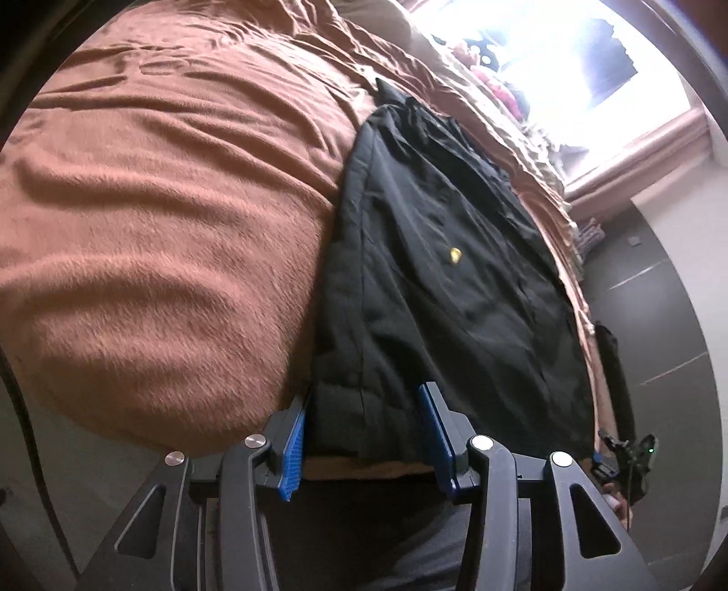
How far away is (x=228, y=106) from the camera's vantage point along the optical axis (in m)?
0.156

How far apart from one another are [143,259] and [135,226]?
1.9 cm

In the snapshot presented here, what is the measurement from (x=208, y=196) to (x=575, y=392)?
0.481 meters

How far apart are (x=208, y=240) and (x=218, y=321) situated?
40 millimetres

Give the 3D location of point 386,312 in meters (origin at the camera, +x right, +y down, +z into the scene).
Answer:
(0.010, -0.001, 0.140)

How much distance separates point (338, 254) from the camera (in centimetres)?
14.5

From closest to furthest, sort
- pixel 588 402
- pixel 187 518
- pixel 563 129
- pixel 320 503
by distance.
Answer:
1. pixel 187 518
2. pixel 320 503
3. pixel 588 402
4. pixel 563 129

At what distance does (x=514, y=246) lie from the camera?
399 mm

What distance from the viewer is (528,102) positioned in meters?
1.217

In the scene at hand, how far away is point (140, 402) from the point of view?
0.234 ft

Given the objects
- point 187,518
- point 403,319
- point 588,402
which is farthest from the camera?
point 588,402

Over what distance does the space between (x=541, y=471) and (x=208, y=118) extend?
261 mm

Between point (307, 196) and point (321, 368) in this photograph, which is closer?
point (321, 368)

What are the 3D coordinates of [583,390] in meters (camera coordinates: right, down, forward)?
(0.364, 0.129, 0.349)

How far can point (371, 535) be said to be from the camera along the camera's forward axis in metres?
0.115

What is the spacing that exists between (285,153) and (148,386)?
170mm

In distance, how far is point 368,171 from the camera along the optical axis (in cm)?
19.7

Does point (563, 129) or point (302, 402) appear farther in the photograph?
point (563, 129)

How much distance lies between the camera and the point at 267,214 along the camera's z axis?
142mm

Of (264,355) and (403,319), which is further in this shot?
(403,319)

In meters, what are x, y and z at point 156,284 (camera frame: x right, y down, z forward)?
(-0.083, -0.012, 0.088)

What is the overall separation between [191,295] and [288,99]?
0.220 m

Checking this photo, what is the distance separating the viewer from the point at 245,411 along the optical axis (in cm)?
10.1
